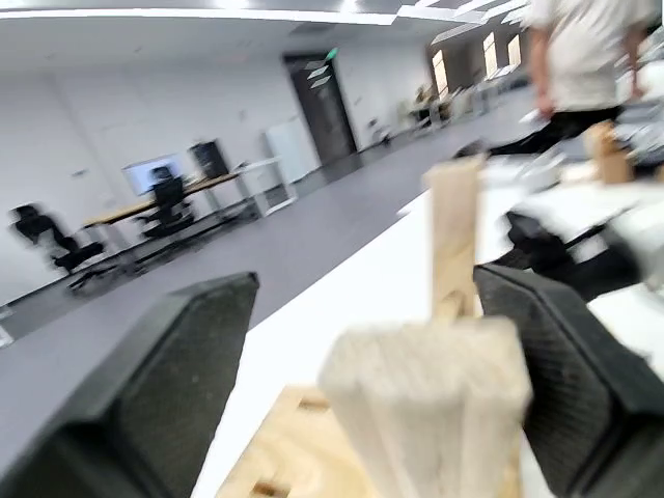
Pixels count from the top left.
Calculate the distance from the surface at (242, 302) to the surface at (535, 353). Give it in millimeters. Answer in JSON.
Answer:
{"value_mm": 72}
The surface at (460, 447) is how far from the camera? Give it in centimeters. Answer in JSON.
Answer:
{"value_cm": 7.8}
